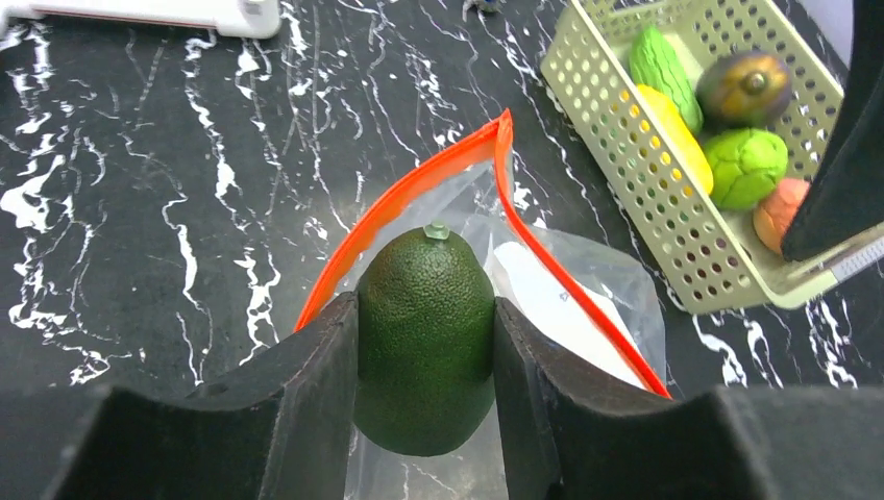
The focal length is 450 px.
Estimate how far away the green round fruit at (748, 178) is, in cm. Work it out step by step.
Actual size ≈ 6.6 cm
Endpoints: (743, 129), (752, 206)
Size in the image = √((752 − 743)² + (206 − 129)²) = 78 px
Distance = focal length × actual size / size in the image = 450 × 6.6 / 78 = 38.1 cm
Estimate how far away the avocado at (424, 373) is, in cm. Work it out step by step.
Actual size ≈ 7.2 cm
Endpoints: (422, 455), (428, 225)
Size in the image = √((428 − 422)² + (455 − 225)²) = 230 px
Distance = focal length × actual size / size in the image = 450 × 7.2 / 230 = 14.1 cm
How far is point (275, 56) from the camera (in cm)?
38.1
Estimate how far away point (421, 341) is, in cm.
13.0
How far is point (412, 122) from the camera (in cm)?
38.6
